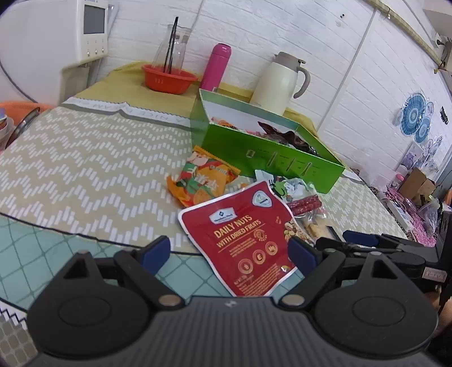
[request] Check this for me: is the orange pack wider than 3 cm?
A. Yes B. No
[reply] A
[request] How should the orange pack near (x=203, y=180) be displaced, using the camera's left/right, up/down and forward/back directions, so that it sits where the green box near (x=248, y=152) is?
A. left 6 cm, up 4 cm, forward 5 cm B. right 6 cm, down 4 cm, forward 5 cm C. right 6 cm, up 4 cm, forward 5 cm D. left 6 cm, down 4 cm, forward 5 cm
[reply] C
